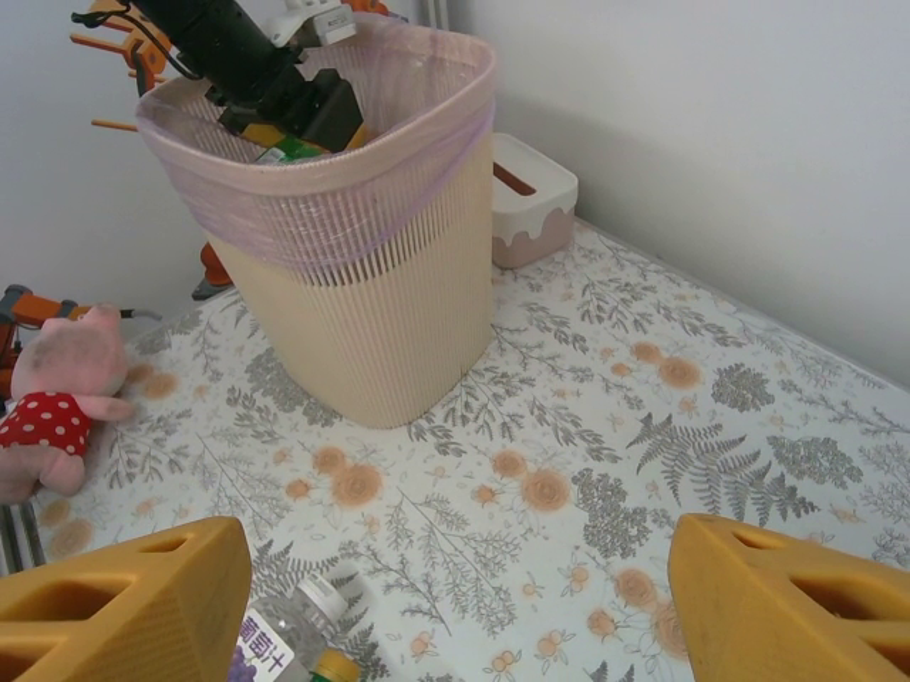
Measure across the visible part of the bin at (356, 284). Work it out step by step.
Actual span ≈ 24.8 cm
Edge pixels: (235, 284), (491, 125)
Span in the image = √((491 − 235)² + (284 − 125)²) = 301 px
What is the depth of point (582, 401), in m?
0.56
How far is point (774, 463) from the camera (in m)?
0.49
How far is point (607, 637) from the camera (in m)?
0.41
